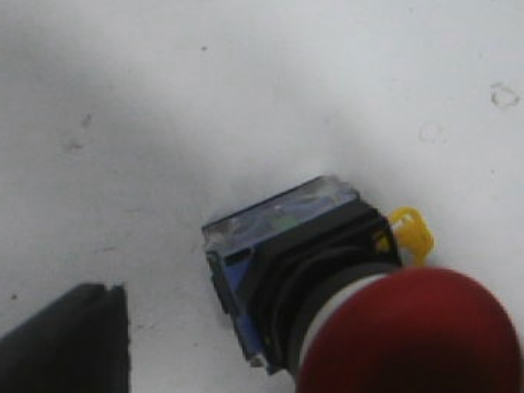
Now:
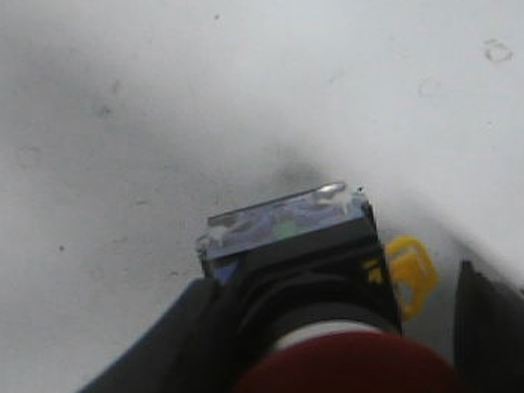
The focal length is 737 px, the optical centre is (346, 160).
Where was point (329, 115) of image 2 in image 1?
[321, 157]
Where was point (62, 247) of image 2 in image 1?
[18, 296]
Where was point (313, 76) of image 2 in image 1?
[307, 114]
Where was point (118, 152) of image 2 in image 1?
[86, 192]
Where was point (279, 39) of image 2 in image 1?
[271, 74]
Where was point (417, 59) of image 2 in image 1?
[418, 100]
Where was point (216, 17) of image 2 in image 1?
[203, 47]
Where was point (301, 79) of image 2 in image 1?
[293, 117]
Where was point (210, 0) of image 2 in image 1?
[197, 29]
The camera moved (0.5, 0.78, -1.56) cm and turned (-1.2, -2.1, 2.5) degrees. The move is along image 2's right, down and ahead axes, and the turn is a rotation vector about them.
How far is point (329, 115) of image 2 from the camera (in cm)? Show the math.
In image 1: (321, 157)
Lens distortion: small
Without the rotation = (321, 157) rotated by (1.2, 2.1, -2.5) degrees = (348, 142)
Disparity in y = 142 - 115 = 27 px
Pixels from centre = 142 - 160 = -18 px
Depth = (focal length * move down - pixels from centre * move ahead) / disparity = (737 * 0.78 - (-18) * (-1.56)) / 27 = (574.86 - 28.08) / 27 = 546.78 / 27 = 20.3 cm
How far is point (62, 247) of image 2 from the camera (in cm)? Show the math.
In image 1: (18, 296)
Lens distortion: small
Without the rotation = (18, 296) rotated by (1.2, 2.1, -2.5) degrees = (57, 291)
Disparity in y = 291 - 247 = 44 px
Pixels from centre = 291 - 160 = 131 px
Depth = (focal length * move down - pixels from centre * move ahead) / disparity = (737 * 0.78 - 131 * (-1.56)) / 44 = (574.86 - (-204.36)) / 44 = 779.22 / 44 = 17.7 cm
